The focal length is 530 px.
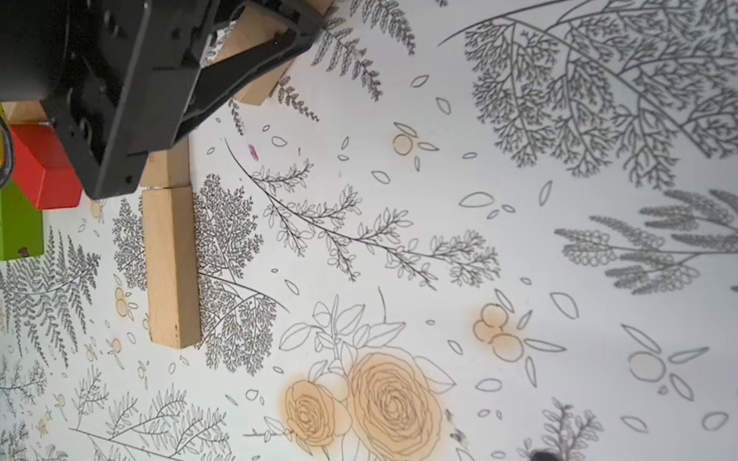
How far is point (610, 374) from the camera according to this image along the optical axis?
175mm

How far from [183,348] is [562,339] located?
0.183m

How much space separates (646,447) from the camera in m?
0.174

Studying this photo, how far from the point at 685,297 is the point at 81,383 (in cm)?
33.3

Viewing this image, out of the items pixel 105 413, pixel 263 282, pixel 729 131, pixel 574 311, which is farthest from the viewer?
pixel 105 413

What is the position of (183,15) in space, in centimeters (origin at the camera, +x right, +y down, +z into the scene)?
(-4.4, -4.8, 11.7)

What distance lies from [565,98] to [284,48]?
97 millimetres

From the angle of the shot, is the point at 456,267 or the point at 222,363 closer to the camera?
the point at 456,267

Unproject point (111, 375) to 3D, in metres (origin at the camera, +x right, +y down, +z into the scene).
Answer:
(-0.162, 0.085, 0.313)

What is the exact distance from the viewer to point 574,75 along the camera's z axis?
168mm

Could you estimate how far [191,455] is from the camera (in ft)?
0.915

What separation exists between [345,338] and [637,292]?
101 mm

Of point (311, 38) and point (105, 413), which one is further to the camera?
point (105, 413)

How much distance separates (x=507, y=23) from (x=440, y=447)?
0.137 m

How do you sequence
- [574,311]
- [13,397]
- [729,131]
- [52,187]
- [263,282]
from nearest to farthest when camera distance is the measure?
[729,131] → [574,311] → [263,282] → [52,187] → [13,397]

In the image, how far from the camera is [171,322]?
0.835 ft

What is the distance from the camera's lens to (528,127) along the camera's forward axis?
177mm

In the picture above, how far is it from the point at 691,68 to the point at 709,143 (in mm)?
19

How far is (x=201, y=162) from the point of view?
0.251 metres

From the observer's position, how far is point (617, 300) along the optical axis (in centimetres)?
17.2

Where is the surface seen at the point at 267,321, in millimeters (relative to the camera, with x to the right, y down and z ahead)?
(-48, 38, 240)

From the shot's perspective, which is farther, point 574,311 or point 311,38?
point 311,38

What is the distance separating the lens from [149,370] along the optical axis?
0.290 meters
